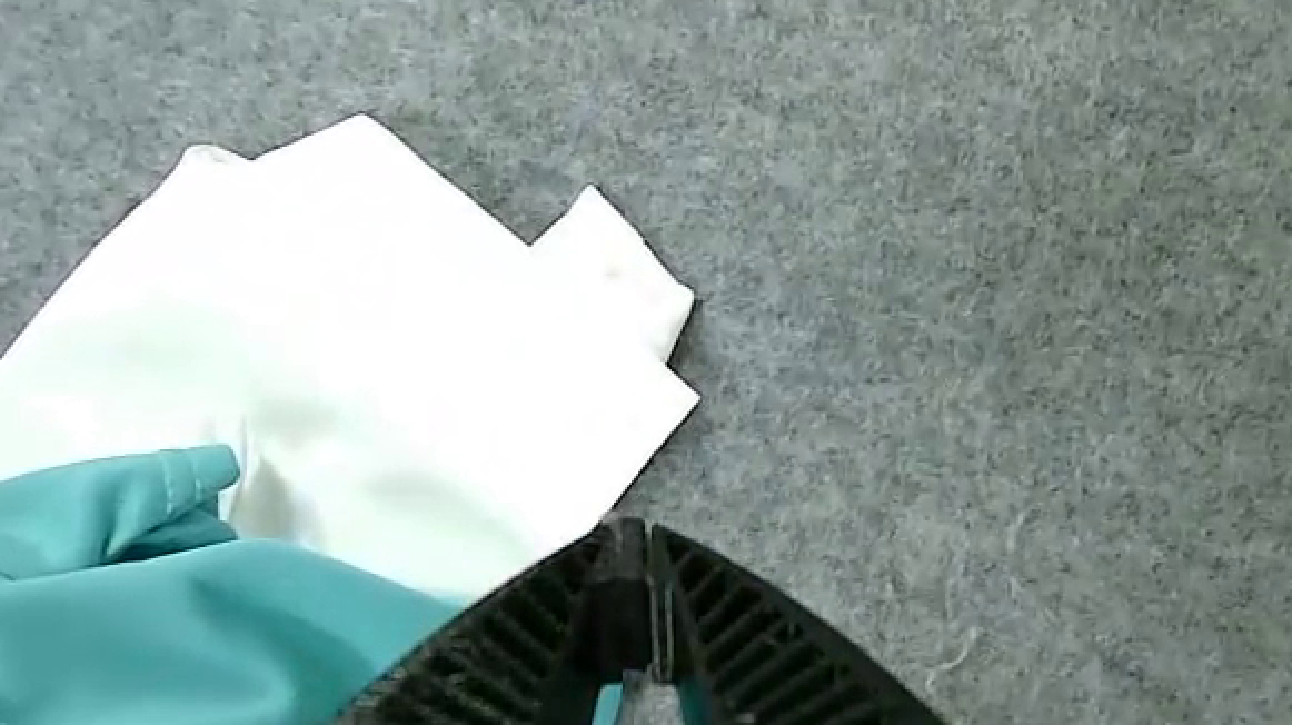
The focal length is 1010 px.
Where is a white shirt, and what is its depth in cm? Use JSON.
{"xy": [381, 374], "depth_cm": 23.3}
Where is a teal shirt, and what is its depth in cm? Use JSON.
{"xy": [134, 674], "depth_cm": 17.2}
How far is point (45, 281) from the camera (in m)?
0.25
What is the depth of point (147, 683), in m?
0.17
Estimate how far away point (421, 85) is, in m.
0.25
